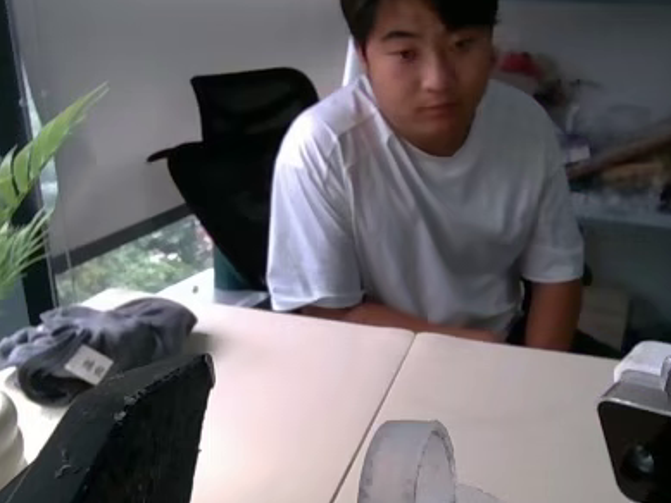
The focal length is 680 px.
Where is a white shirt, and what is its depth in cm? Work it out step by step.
Pixel: (394, 224)
Opposite edges: (272, 195), (572, 212)
Apparent size = √((572 − 272)² + (212 − 195)²) = 300 px
Physical size ≈ 46.1 cm
Depth = focal length × physical size / apparent size = 680 × 46.1 / 300 = 104.5 cm
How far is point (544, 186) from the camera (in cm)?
102.3
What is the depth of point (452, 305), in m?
1.046
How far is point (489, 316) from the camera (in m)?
1.079
